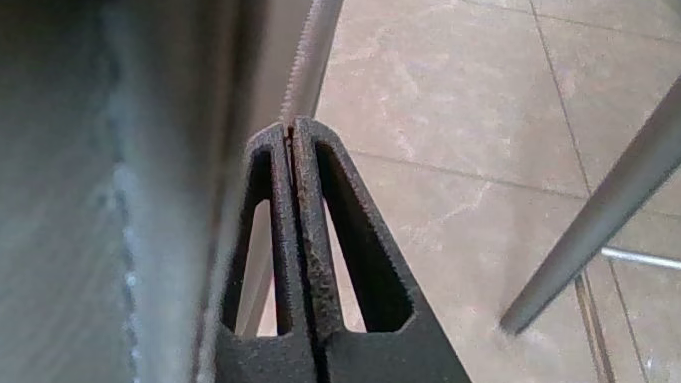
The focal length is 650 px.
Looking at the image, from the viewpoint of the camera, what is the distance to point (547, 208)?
1170mm

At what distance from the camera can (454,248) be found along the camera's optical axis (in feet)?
3.449

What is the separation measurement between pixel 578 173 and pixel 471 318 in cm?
43.6

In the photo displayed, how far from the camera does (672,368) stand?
0.992 metres

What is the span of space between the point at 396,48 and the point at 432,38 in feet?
0.362

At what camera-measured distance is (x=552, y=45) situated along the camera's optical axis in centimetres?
156.1

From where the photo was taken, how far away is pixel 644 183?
0.719 meters

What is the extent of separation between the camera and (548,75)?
1467mm

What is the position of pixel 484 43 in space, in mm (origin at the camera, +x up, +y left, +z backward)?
(335, -320, -1510)

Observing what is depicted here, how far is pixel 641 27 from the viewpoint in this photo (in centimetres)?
170.7

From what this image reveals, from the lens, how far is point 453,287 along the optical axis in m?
0.998

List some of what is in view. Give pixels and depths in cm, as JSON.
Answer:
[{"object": "tiled floor", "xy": [477, 84], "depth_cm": 138.7}]

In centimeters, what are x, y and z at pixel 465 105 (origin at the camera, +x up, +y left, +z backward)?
(17.1, -24.3, -132.6)

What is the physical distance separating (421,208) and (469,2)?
2.433 ft

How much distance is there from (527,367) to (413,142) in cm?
44.8
